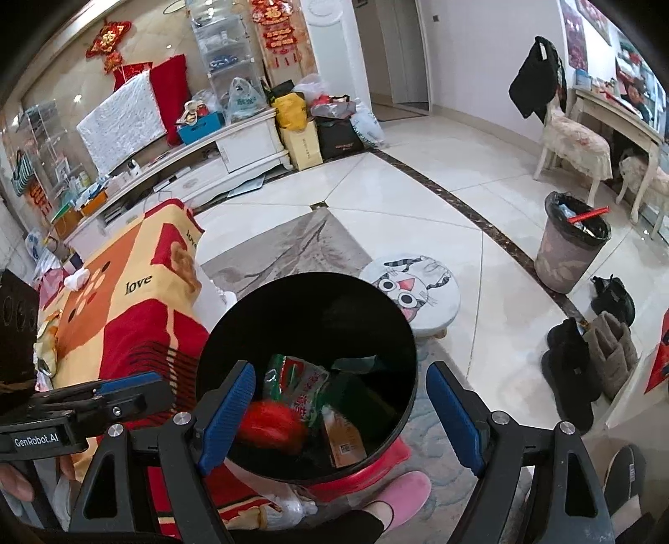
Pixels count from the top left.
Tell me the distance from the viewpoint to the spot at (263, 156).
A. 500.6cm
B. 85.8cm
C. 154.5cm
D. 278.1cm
C
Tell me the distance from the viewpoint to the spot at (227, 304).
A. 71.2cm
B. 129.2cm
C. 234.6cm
A
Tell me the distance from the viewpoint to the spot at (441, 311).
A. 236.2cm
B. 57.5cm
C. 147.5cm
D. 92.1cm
B
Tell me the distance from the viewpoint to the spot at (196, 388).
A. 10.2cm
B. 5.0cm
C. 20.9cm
C
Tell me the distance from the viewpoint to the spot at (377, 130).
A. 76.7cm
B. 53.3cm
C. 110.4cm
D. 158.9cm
D
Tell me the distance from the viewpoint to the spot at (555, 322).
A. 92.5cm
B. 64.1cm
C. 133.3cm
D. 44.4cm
B
